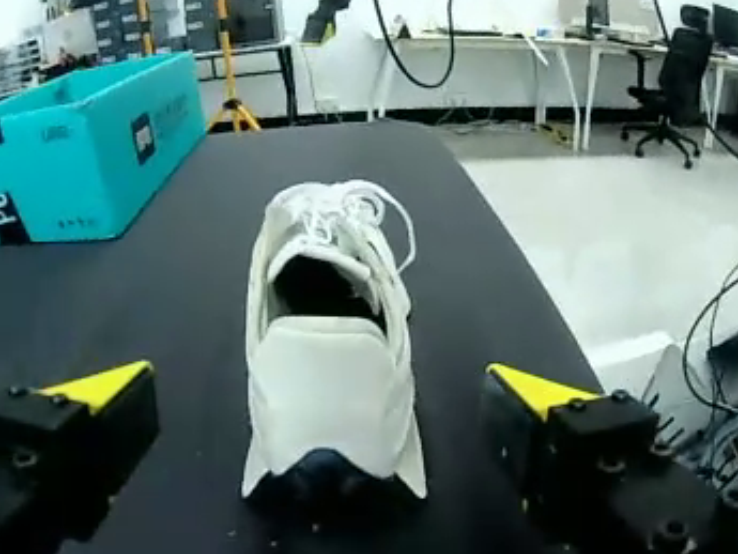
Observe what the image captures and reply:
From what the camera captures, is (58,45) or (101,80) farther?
(58,45)

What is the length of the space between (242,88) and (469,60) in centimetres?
169.4

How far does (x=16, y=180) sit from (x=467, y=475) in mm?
513

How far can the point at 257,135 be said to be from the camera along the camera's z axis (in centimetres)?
72.2

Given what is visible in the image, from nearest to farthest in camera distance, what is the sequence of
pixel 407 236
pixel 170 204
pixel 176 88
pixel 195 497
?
1. pixel 195 497
2. pixel 407 236
3. pixel 170 204
4. pixel 176 88

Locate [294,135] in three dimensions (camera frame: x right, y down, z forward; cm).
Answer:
(-12.2, -23.3, 71.4)

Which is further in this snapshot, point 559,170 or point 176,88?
point 559,170

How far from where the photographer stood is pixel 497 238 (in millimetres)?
425

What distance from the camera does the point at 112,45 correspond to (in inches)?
92.62

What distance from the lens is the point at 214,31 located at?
2383mm

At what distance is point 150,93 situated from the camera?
50.4 centimetres

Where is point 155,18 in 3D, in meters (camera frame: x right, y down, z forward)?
(-1.344, -1.632, 2.289)

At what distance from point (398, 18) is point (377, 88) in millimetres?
772

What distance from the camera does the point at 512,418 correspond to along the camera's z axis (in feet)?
0.31

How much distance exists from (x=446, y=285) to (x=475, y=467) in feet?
0.55

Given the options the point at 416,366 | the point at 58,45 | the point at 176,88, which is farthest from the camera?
the point at 58,45

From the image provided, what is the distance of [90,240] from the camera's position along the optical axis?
0.43 metres

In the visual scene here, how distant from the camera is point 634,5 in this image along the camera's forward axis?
2596mm

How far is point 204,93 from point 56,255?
3038mm

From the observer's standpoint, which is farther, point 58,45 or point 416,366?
point 58,45

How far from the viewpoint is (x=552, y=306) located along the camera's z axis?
1.108 feet

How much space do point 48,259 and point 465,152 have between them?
8.684ft

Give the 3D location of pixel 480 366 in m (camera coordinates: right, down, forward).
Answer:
(0.074, 0.061, 0.291)
